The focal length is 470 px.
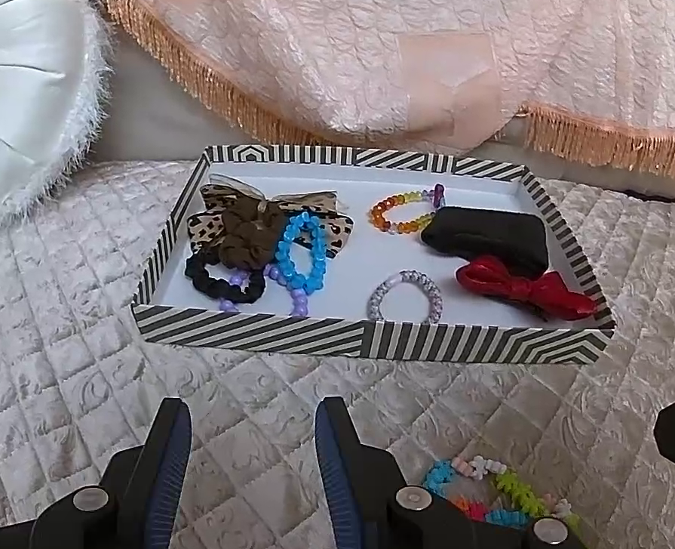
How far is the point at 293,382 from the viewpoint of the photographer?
0.283 metres

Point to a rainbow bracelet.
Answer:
[401,211]

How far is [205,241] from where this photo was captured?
0.372 m

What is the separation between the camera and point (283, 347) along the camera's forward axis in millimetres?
292

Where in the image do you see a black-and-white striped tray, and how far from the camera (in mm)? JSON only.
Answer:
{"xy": [366, 343], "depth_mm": 286}

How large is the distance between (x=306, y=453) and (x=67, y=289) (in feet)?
0.781

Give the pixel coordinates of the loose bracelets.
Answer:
[492,491]

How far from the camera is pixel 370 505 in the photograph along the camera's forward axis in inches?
3.09

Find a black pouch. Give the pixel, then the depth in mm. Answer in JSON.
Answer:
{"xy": [485, 236], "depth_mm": 361}

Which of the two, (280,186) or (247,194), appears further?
(280,186)

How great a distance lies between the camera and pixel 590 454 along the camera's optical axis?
9.75 inches

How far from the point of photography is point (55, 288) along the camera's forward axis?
13.03 inches

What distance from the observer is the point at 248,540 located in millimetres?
201

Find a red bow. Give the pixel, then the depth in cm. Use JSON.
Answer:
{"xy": [523, 289], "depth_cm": 32.6}

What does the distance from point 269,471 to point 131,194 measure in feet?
1.122

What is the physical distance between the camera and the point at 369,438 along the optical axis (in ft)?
0.834

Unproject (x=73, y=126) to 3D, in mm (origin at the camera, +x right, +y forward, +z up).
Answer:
(-253, 386, 150)

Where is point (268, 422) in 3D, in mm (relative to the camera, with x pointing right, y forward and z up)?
(-38, 259, -86)

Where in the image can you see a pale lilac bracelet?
(404, 297)

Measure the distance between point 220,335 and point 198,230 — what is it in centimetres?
12.3

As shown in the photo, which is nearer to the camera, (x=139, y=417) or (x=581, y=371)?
(x=139, y=417)

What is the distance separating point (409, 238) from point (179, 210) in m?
0.195
